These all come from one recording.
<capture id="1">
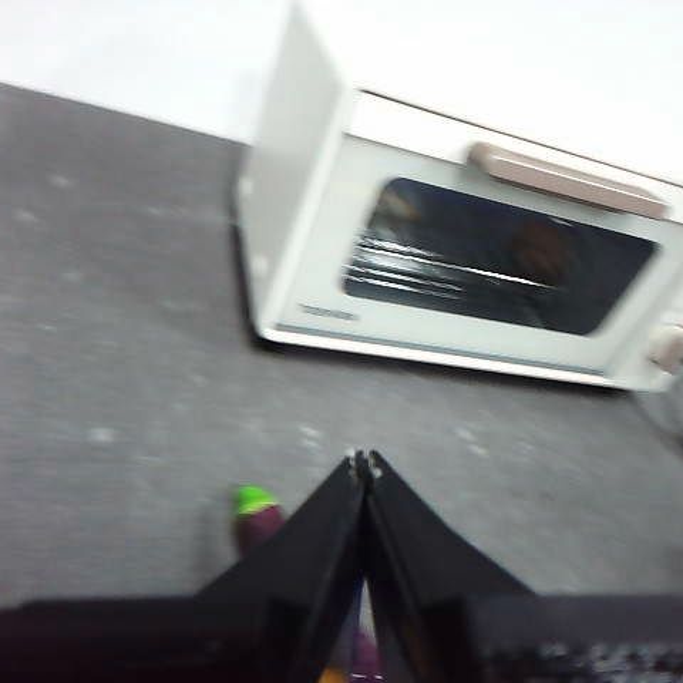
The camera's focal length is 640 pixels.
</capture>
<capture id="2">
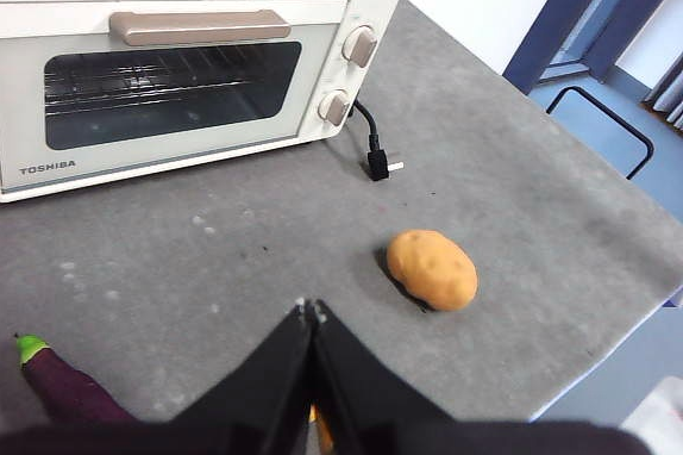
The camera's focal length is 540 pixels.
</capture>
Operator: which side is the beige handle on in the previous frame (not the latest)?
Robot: right
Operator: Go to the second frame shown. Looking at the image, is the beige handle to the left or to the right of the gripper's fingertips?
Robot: left
